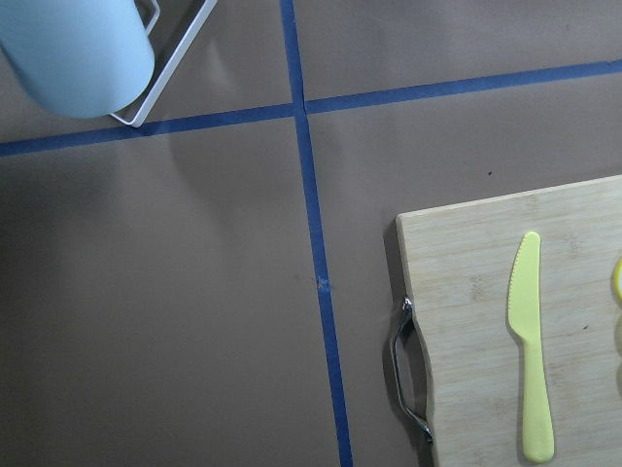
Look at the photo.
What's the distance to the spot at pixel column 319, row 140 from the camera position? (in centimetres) 34.2 centimetres.
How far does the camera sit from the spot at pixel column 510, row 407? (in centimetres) 34.1 centimetres.
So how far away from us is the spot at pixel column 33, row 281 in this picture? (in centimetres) 34.7 centimetres.
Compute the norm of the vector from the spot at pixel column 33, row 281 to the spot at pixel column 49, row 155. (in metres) 0.098 metres.
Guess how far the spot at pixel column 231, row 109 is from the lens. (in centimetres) 34.0 centimetres.
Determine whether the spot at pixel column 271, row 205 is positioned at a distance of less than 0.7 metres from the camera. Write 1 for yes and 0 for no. 1
